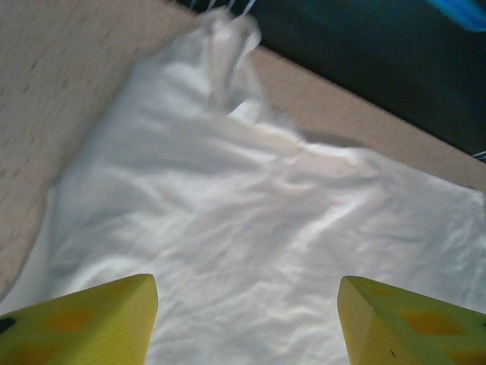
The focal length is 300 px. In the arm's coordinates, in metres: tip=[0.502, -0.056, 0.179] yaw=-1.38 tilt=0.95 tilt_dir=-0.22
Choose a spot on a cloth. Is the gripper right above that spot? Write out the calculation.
Cloth: pixel (194, 188)
Spot straight below the gripper: (145, 292)
Offset right in the image ≈ 0.033 m
Offset up in the image ≈ 0.089 m
Image right, in the arm's axes = (cos(yaw), sin(yaw)) = (cos(-1.38), sin(-1.38)) = (0.190, -0.982)
Image up, in the arm's axes = (-sin(yaw), cos(yaw)) = (0.982, 0.190)
Move = offset right × image right + offset up × image up = 0.033 × (0.190, -0.982) + 0.089 × (0.982, 0.190) = (0.094, -0.015) m
New position = tip + move = (0.502, -0.056) + (0.094, -0.015) = (0.596, -0.071) m
Length of the move = √(0.094² + (-0.015)²) = 0.095 m
Lined up (within 0.02 m)? 0.095 ≥ 0.02, so no
